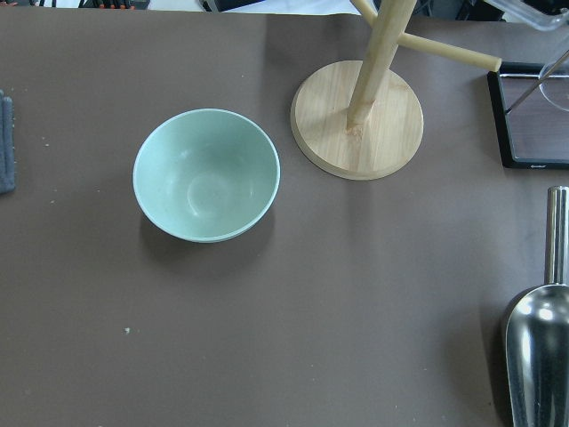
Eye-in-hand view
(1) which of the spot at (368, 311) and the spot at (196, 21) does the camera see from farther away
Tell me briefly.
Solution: It's the spot at (196, 21).
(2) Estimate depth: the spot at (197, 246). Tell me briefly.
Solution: 16.2 in.
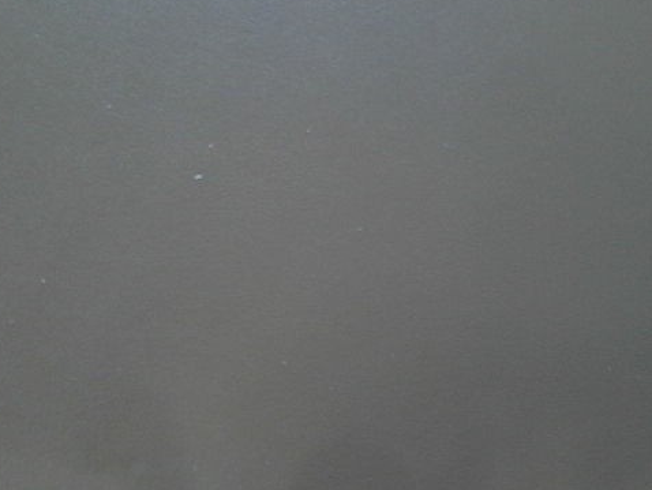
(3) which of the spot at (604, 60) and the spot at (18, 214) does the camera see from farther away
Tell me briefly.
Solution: It's the spot at (604, 60).
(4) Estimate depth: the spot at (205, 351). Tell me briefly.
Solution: 6.5 in.
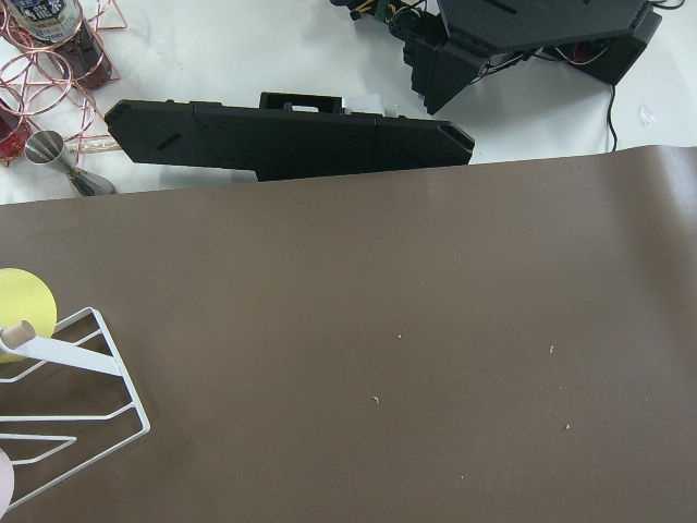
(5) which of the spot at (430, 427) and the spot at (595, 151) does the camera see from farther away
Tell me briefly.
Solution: It's the spot at (595, 151).
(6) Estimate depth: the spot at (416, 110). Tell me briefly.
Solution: 26.7 in.
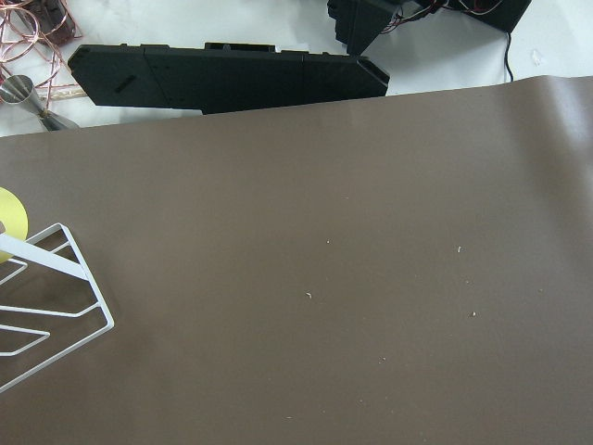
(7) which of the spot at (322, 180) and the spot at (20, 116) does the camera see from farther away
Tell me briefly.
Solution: It's the spot at (20, 116).
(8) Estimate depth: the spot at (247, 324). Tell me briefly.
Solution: 18.0 in.
